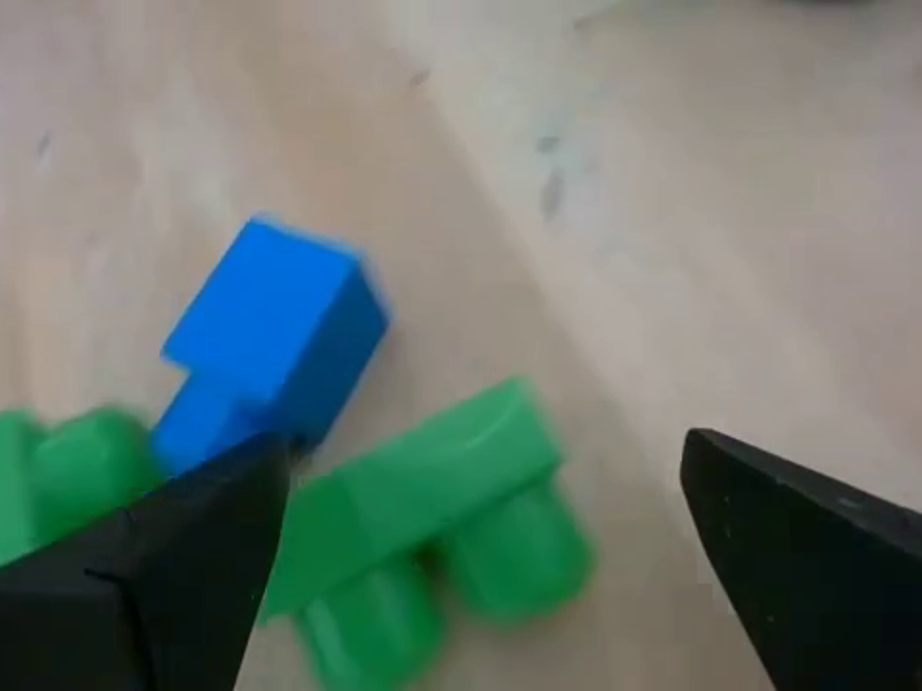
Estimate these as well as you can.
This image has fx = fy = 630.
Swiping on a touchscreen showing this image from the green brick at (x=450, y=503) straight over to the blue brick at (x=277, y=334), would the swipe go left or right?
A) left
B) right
A)
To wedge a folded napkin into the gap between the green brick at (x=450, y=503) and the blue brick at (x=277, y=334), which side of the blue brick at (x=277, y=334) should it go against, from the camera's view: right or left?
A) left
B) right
B)
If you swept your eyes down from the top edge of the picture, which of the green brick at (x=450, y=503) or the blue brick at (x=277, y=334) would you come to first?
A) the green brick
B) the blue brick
B)
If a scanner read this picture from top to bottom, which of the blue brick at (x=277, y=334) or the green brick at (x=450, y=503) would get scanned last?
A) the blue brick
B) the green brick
B)
